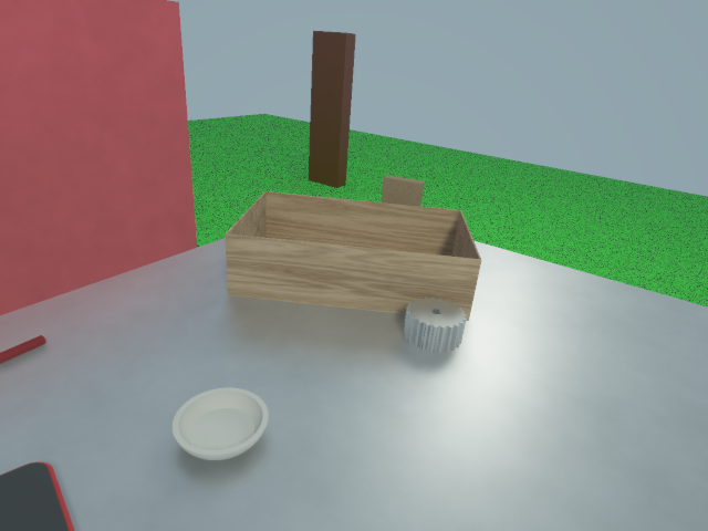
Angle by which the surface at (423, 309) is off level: 0 degrees
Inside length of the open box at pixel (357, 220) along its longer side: 0.215 m
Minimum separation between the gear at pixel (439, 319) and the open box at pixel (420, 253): 0.006 m
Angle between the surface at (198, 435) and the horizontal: 0 degrees
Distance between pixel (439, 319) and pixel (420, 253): 0.058 m
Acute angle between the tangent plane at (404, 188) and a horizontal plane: 90 degrees
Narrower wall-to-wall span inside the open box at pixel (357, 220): 0.131 m
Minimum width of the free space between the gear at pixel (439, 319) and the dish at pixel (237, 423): 0.135 m
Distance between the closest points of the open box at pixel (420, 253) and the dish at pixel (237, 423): 0.134 m
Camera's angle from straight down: 65 degrees
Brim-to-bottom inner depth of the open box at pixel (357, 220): 0.058 m
